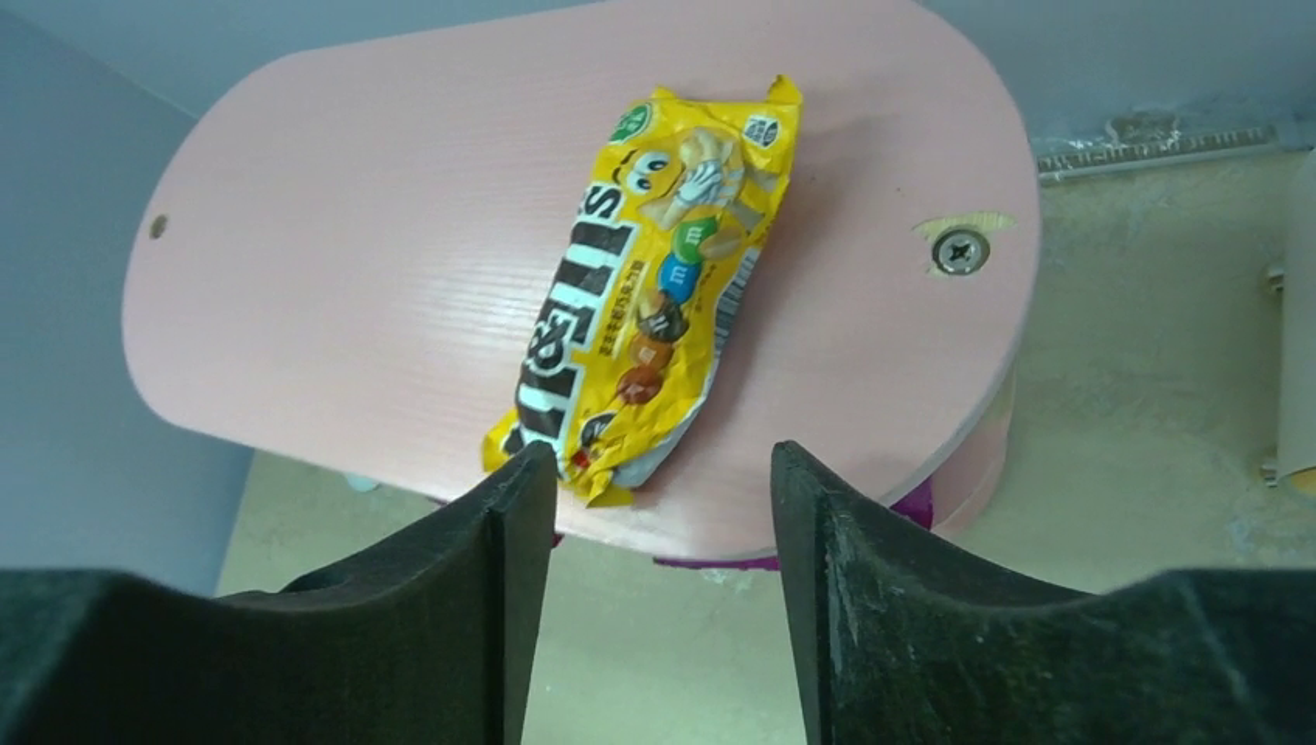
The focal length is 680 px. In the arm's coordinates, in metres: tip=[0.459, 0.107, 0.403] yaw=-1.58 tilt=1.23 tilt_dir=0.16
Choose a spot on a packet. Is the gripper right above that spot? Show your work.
Packet: pixel (697, 159)
Where the gripper would land: (714, 473)
Gap right in the image ≈ 0.009 m, after correcting for the viewing angle (in raw pixels, the point is left of the landing spot)
Gap up in the image ≈ 0.074 m
Image right, in the arm's axes = (cos(yaw), sin(yaw)) = (cos(-1.58), sin(-1.58)) = (-0.009, -1.000)
Image up, in the arm's axes = (-sin(yaw), cos(yaw)) = (1.000, -0.009)
Move = gap right * image right + gap up * image up = 0.009 * (-0.009, -1.000) + 0.074 * (1.000, -0.009) = (0.074, -0.010) m
Target = tip + move = (0.459, 0.107) + (0.074, -0.010) = (0.533, 0.097) m
Length of the move = sqrt(0.074^2 + (-0.010)^2) = 0.075 m
Lined up (within 0.02 m)? 0.075 >= 0.02, so no
